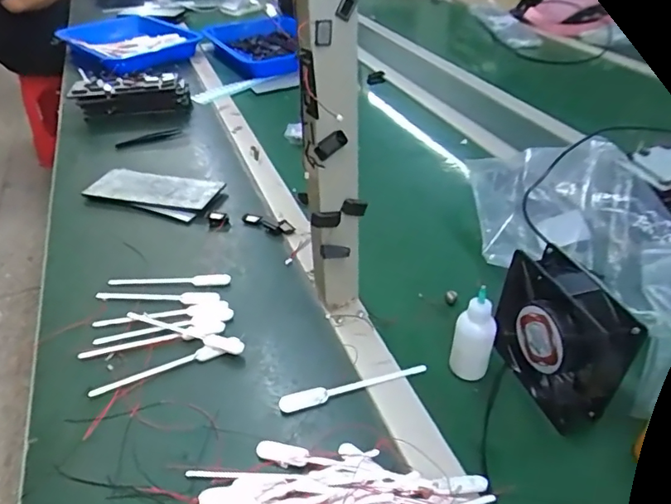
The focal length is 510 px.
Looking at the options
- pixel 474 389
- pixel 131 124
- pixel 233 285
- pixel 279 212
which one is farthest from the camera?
pixel 131 124

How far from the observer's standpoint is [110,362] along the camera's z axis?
0.51 meters

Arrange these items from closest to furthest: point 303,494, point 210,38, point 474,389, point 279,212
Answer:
point 303,494, point 474,389, point 279,212, point 210,38

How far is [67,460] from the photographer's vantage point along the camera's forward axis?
0.43m

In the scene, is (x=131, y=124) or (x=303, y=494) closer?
(x=303, y=494)

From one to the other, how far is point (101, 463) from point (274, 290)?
0.811 feet

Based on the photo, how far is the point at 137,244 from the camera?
0.66 metres

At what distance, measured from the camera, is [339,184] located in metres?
0.47

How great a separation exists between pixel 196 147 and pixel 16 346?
984 millimetres

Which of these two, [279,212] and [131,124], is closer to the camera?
[279,212]

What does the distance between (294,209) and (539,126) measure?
1.798 ft

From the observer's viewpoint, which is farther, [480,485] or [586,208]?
[586,208]

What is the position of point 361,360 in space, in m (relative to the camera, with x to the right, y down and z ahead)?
(0.026, 0.109, 0.512)

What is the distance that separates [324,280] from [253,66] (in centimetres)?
77.9

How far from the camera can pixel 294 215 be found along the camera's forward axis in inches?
27.72

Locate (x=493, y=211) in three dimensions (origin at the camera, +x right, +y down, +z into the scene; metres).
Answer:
(0.220, -0.056, 0.706)

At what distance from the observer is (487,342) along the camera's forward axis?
1.503 feet

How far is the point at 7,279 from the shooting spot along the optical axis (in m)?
1.64

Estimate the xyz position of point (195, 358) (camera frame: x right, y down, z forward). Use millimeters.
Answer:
(-142, 107, 510)

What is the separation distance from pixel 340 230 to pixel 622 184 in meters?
0.37

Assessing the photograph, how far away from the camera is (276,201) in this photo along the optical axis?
0.74 meters

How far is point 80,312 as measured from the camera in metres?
0.57

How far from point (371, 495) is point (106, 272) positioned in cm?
42.1
